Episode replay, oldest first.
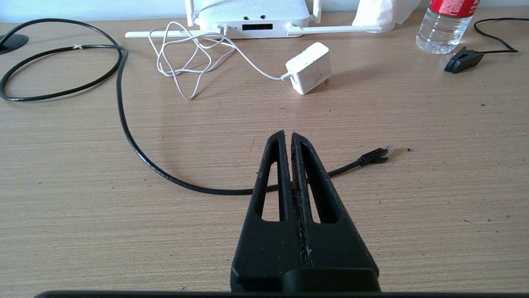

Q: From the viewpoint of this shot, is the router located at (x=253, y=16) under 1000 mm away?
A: yes
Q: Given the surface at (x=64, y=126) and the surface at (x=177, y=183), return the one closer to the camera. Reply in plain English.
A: The closer one is the surface at (x=177, y=183).
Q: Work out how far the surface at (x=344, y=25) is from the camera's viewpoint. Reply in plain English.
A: The surface at (x=344, y=25) sits about 519 mm away.
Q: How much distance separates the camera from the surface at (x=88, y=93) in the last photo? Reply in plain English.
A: Around 401 mm.
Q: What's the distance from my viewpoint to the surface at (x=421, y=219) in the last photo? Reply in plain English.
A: Approximately 263 mm.
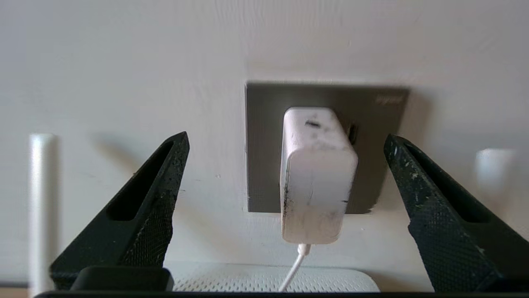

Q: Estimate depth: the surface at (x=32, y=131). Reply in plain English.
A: The depth is 173 mm.
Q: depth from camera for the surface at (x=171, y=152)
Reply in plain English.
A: The depth is 99 mm.
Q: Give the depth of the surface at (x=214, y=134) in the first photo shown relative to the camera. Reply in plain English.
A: That's 342 mm.
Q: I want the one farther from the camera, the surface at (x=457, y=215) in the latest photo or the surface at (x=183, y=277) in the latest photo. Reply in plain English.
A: The surface at (x=183, y=277) in the latest photo is the farther one.
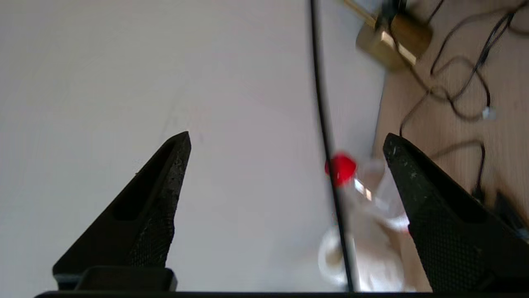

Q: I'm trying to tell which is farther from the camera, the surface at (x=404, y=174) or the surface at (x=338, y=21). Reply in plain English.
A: That's the surface at (x=338, y=21).
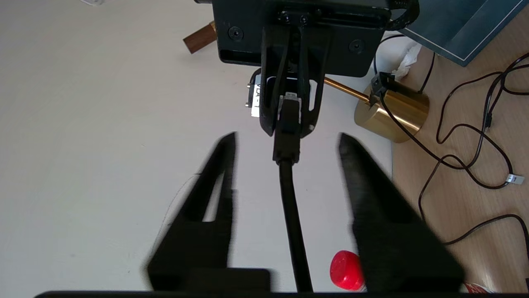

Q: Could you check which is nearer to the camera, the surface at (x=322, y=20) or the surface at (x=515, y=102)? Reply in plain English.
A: Closer: the surface at (x=322, y=20)
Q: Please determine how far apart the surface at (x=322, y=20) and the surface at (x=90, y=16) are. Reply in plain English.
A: ~589 mm
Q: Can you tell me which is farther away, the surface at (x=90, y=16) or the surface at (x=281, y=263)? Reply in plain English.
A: The surface at (x=90, y=16), by depth.
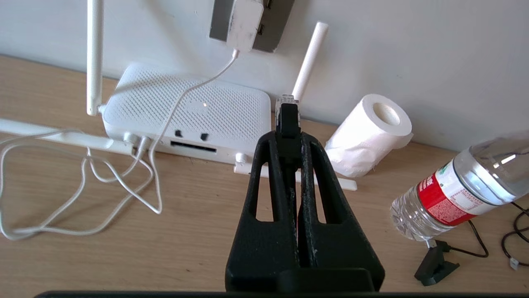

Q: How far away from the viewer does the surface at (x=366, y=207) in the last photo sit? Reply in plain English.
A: Depth: 372 mm.
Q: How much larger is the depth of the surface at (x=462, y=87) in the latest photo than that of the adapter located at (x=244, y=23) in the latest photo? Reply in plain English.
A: 131 mm, approximately.
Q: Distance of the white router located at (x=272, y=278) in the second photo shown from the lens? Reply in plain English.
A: 224 mm or so.
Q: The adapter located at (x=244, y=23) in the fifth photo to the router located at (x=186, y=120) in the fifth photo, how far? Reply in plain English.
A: approx 144 mm
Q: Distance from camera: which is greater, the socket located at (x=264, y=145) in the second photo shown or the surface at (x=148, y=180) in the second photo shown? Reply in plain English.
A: I'd go with the socket located at (x=264, y=145) in the second photo shown.
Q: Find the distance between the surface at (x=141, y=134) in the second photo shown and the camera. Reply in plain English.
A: Roughly 174 mm.
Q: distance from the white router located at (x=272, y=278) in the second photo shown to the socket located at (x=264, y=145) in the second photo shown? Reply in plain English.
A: About 124 mm, straight-line.
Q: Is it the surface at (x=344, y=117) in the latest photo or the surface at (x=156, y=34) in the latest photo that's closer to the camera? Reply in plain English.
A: The surface at (x=156, y=34) in the latest photo is closest.
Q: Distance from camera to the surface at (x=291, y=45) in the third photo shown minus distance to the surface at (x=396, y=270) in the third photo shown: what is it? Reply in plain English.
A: My estimate is 151 mm.
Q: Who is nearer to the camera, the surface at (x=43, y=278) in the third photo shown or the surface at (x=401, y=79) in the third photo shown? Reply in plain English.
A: The surface at (x=43, y=278) in the third photo shown is nearer the lens.
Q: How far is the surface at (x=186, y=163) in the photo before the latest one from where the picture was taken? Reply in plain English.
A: Estimated at 446 mm.
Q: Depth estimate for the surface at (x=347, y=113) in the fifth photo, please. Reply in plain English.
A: About 442 mm from the camera.
